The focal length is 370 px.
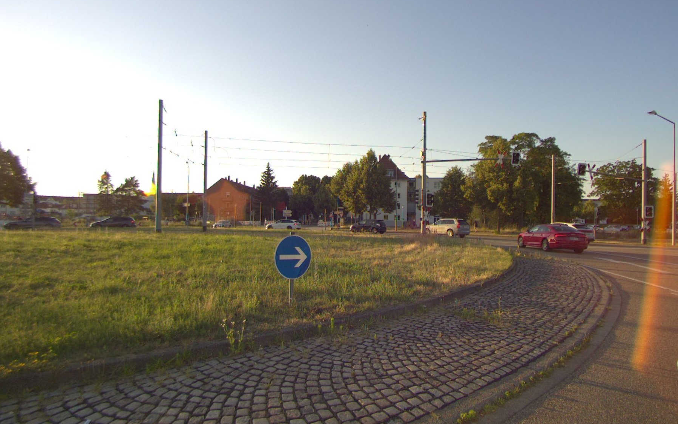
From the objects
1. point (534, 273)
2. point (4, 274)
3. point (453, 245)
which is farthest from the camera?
point (453, 245)

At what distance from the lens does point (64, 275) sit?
252 inches

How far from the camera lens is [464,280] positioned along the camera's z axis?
24.3ft

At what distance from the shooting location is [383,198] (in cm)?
5630

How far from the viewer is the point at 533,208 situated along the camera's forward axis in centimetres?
5995

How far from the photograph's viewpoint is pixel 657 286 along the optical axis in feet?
28.1

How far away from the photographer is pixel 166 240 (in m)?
13.2

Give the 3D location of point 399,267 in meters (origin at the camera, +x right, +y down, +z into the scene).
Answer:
(1.45, 1.27, 8.91)

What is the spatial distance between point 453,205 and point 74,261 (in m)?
56.1

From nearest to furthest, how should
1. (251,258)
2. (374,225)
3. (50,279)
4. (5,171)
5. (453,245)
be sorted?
(50,279) < (251,258) < (453,245) < (374,225) < (5,171)

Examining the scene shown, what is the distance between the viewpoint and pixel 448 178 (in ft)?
198

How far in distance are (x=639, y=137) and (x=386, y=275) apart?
3611cm

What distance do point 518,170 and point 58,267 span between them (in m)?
45.3

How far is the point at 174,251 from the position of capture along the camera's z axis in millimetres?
9832

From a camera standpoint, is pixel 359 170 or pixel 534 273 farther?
pixel 359 170

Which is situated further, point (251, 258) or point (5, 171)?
point (5, 171)

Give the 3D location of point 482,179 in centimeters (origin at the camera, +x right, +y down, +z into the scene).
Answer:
(1842, -397, 4791)

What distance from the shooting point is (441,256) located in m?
12.0

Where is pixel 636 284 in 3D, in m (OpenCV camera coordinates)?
(6.71, 1.58, 8.45)

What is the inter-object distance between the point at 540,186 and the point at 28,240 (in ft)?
204

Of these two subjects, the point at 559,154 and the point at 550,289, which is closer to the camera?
the point at 550,289

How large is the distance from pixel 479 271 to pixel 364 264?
2.62 meters

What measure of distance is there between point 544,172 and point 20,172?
77154 millimetres
